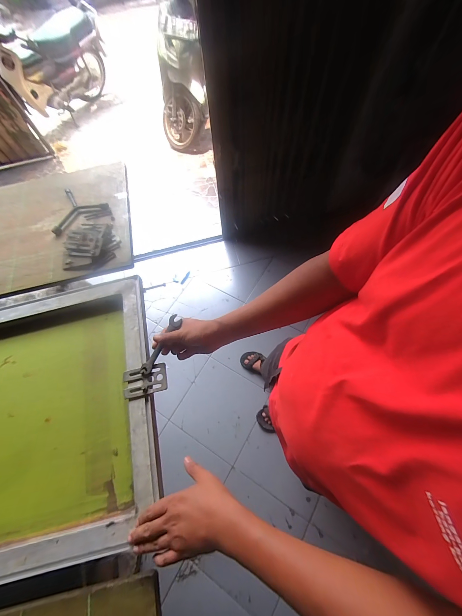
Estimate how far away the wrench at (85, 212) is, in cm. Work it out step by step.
Edge pixels: (66, 195), (111, 210)
True size across the line of sight ≈ 13.4 cm
Size in the image = √((111 - 66)² + (210 - 195)²) = 47 px
Focal length ≈ 240 px
Distance = focal length × true size / size in the image = 240 × 13.4 / 47 = 68.4 cm
